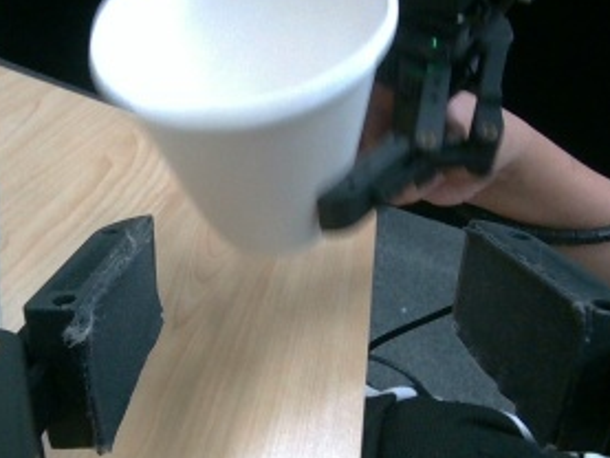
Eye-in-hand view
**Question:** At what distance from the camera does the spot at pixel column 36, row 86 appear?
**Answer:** 46.7 centimetres, roughly.

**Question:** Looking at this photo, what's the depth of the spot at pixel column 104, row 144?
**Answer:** The camera is 42.8 centimetres from the spot at pixel column 104, row 144.

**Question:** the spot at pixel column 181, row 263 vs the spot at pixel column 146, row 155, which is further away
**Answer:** The spot at pixel column 146, row 155, it's more distant.

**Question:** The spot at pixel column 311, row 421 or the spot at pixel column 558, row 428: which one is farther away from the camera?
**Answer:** The spot at pixel column 311, row 421.

